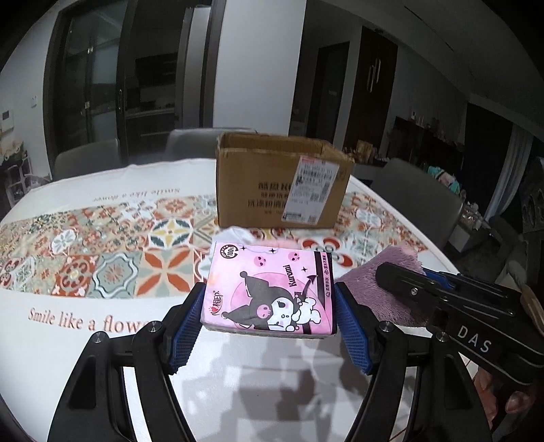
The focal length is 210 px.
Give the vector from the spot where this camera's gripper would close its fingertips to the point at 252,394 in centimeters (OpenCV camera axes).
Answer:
(-1.7, 13.0, 3.4)

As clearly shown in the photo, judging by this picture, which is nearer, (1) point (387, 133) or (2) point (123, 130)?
(2) point (123, 130)

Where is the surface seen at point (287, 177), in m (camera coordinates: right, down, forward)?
(0.029, -0.087, 0.332)

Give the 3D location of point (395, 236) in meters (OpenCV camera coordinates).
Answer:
(0.294, 0.013, 0.426)

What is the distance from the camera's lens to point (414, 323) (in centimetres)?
12.0

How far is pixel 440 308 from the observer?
0.073 metres

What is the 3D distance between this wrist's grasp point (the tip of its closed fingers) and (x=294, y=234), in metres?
0.266

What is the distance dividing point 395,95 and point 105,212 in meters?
3.363

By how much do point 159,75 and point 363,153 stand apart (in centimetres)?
335.6

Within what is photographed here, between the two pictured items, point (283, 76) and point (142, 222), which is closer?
point (142, 222)

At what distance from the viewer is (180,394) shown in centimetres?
15.0

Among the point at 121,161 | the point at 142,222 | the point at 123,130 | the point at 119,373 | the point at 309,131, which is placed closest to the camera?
the point at 119,373

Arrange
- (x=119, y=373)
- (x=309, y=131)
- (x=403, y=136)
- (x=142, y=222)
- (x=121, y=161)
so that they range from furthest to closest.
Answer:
(x=309, y=131) > (x=403, y=136) > (x=121, y=161) > (x=142, y=222) > (x=119, y=373)

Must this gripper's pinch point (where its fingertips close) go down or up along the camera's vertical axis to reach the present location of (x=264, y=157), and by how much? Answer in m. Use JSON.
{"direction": "up", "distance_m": 0.148}

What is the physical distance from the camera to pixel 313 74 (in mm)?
2820

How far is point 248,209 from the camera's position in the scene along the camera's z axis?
0.360m

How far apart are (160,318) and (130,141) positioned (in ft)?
11.687

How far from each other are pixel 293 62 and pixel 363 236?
145.1cm

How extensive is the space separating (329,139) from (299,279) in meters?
3.184

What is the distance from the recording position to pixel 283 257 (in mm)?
118

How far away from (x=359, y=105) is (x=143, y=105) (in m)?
3.365

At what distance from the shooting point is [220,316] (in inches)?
3.81

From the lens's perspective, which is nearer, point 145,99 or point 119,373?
point 119,373

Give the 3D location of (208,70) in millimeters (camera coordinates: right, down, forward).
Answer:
(-417, -1095, 1068)

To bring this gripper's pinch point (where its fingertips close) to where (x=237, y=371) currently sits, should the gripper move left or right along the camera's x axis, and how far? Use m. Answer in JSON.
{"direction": "left", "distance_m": 0.034}

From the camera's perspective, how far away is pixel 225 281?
0.350ft

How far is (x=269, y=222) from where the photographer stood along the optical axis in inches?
15.13
